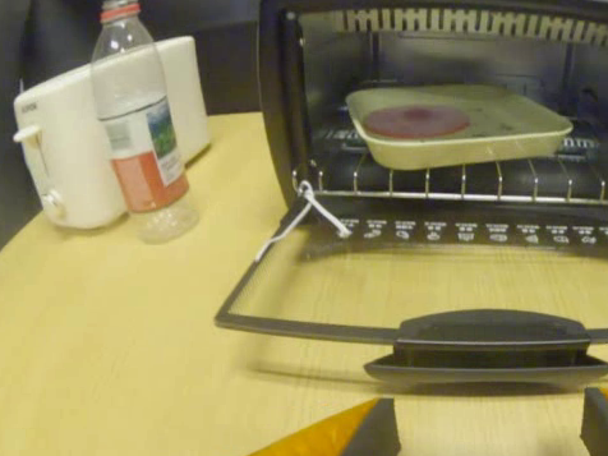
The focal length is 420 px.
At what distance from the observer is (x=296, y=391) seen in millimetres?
210

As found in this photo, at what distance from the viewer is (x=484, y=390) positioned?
0.582 ft

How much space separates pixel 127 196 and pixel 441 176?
279mm

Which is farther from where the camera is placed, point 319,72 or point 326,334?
point 319,72

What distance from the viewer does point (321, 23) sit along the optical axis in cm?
24.3

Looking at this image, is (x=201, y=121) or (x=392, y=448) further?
(x=201, y=121)

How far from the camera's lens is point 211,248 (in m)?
0.360

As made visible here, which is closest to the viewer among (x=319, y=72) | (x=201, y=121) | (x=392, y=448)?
(x=392, y=448)

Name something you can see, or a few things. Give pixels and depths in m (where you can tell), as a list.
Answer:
- white toaster (65,139)
- door handle (489,345): 0.156 m
- plastic bottle (139,118): 0.312 m
- pale tray (456,125)
- electric oven (509,98)
- wooden counter (79,367)

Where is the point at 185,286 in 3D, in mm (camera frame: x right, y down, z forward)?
(-98, 51, 319)

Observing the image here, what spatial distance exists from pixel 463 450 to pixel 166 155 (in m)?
0.328

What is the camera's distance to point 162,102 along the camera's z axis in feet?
1.080

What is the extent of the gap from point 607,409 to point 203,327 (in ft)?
0.801

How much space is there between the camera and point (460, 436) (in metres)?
0.159

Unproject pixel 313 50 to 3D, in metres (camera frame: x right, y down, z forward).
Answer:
(-0.003, -0.143, 0.274)

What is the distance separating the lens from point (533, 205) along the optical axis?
0.856 feet

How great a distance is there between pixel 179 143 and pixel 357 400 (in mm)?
390

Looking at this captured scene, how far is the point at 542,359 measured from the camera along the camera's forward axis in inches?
6.05
